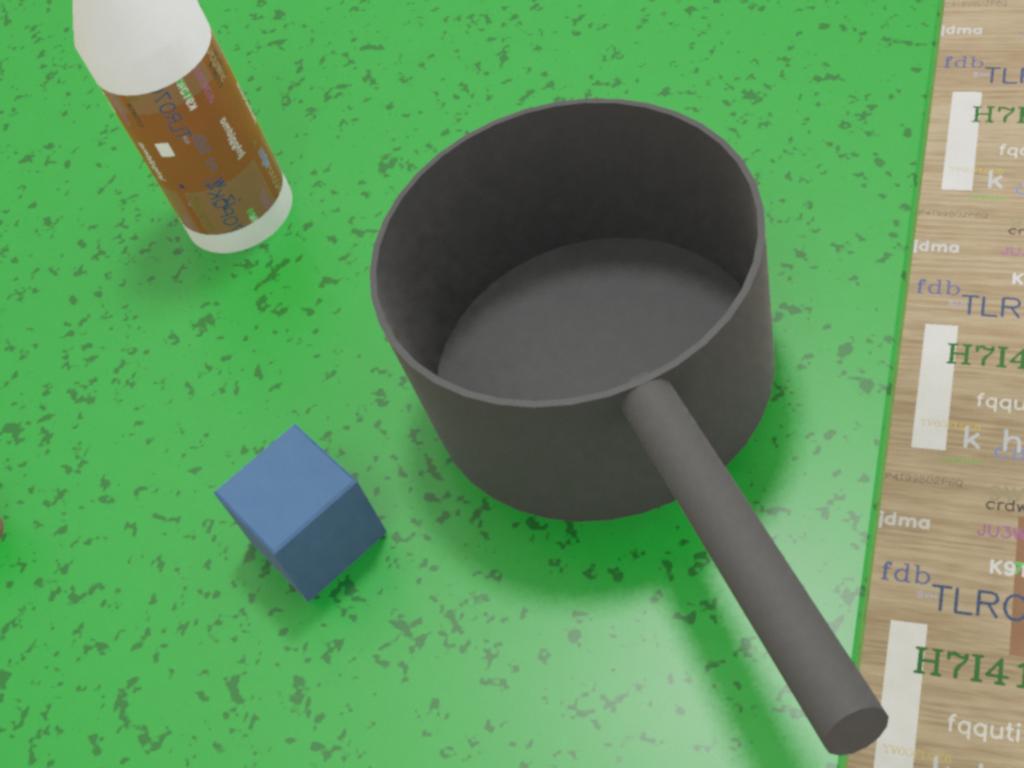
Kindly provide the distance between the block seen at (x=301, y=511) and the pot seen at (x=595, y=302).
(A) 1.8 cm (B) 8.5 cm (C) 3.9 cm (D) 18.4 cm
(D) 18.4 cm
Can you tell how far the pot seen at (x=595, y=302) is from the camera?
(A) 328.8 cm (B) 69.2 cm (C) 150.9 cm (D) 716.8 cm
(B) 69.2 cm
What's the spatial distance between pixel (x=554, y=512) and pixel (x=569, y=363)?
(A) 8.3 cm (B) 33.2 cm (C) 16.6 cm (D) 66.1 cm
(A) 8.3 cm
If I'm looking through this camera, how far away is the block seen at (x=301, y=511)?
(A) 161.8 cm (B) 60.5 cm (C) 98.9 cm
(B) 60.5 cm
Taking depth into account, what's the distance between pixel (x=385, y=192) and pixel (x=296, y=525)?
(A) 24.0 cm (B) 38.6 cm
(A) 24.0 cm
